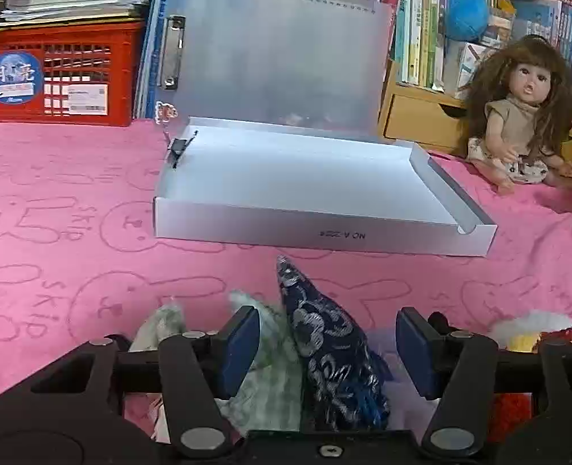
The range from the camera to the point at (283, 357) is 17.7 cm.
Of the two, the point at (204, 89) and the point at (284, 267), the farther is the point at (204, 89).
From the lens, the point at (551, 89) is about 51.5 cm away.
Seen from the camera, the point at (532, 229) lies at a depth of 43.4 cm.
The point at (308, 97) sits 57.2 cm from the camera.
The point at (525, 267) is at a depth of 36.1 cm.
The distance of the point at (283, 357) from the point at (551, 89) is about 58.1 cm.
